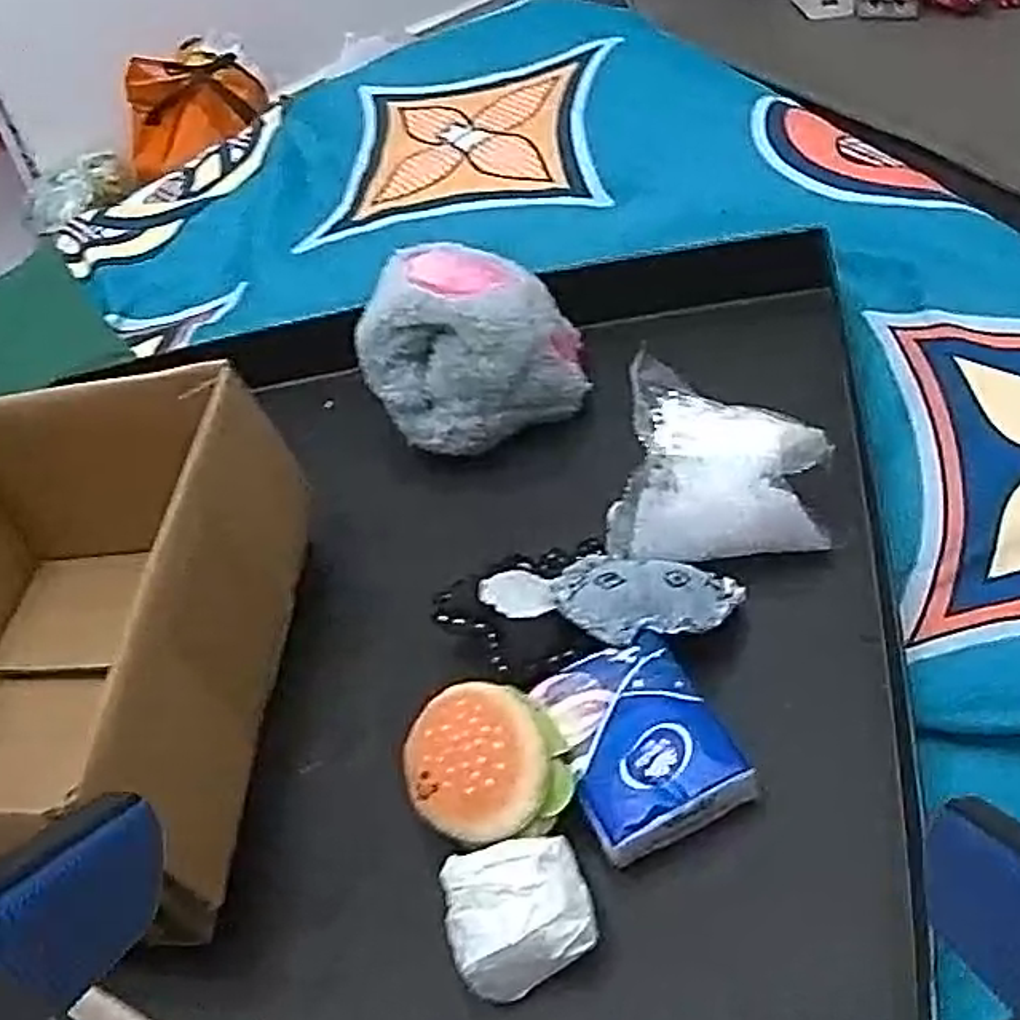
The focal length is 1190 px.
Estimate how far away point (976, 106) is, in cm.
64.7
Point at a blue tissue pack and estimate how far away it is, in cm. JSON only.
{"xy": [660, 760], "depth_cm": 36.5}
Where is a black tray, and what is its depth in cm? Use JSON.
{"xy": [762, 995], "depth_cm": 32.5}
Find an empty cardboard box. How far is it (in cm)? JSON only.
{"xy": [59, 645], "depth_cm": 48.4}
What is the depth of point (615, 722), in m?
0.378
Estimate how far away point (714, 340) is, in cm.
51.7
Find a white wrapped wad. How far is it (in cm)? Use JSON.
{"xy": [516, 917], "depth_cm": 33.3}
